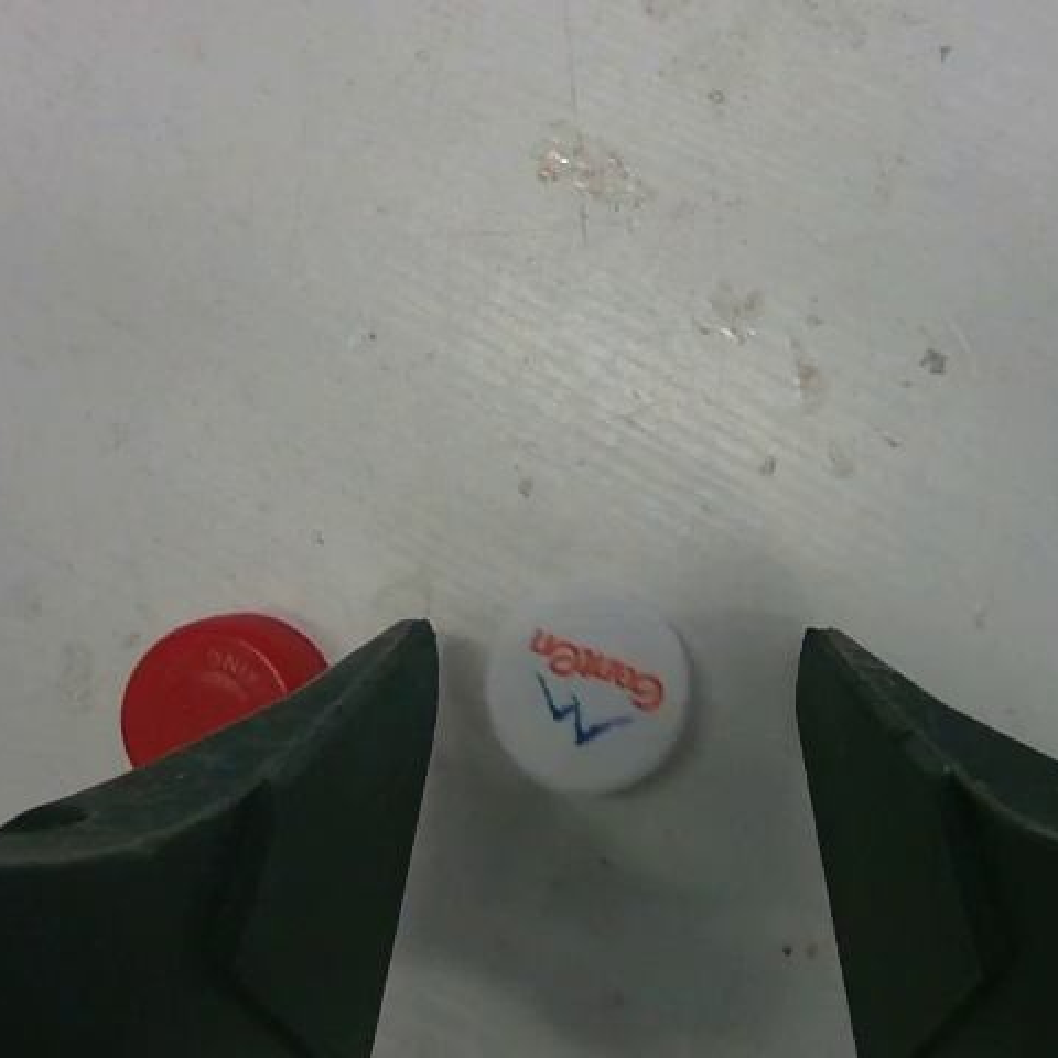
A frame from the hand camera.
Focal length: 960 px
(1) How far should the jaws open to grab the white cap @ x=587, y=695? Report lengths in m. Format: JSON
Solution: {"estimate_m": 0.033}
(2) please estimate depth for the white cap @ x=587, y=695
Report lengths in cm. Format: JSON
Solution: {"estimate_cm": 15.2}
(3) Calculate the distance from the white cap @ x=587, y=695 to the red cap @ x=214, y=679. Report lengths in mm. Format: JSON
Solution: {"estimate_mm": 60}
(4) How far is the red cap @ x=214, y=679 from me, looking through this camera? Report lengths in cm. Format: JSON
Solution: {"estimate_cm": 15.3}
